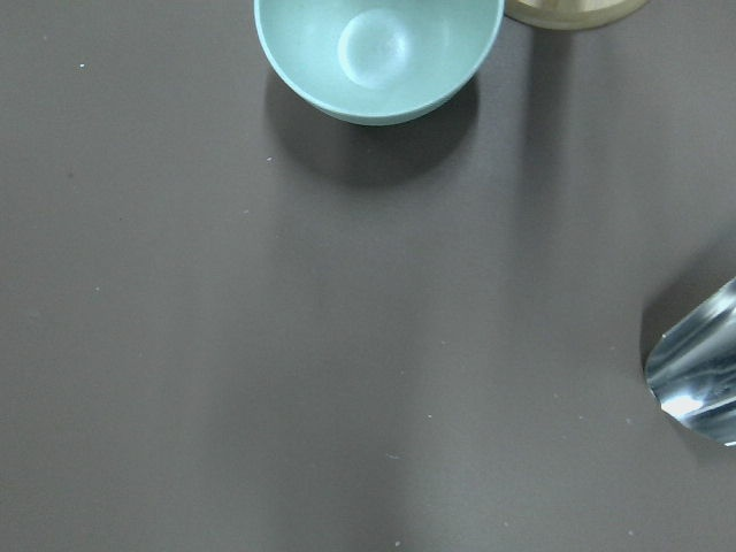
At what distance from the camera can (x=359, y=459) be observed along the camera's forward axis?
32.9cm

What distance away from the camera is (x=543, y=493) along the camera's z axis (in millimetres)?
321

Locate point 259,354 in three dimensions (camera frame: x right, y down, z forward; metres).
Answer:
(-0.069, 0.051, 0.338)

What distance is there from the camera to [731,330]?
30.2 centimetres

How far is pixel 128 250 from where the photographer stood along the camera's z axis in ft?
1.143

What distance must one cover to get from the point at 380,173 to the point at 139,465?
24.1cm

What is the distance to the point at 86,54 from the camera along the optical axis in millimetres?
366

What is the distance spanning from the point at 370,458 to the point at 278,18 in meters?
0.282

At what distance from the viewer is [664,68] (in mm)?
342

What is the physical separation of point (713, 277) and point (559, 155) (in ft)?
0.396

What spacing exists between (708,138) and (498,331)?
18.2cm

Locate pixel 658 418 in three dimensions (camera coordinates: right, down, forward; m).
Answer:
(0.176, 0.087, 0.321)

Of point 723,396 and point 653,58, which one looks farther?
point 653,58

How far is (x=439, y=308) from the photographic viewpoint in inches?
13.16

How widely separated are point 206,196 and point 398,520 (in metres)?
0.239

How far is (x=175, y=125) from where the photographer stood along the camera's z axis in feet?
1.165

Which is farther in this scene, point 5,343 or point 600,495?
point 5,343

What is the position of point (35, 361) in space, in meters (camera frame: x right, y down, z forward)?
(-0.217, 0.057, 0.345)

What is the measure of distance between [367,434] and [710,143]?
0.284 metres

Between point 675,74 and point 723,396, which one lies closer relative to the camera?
point 723,396

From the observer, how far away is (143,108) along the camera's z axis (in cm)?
35.8
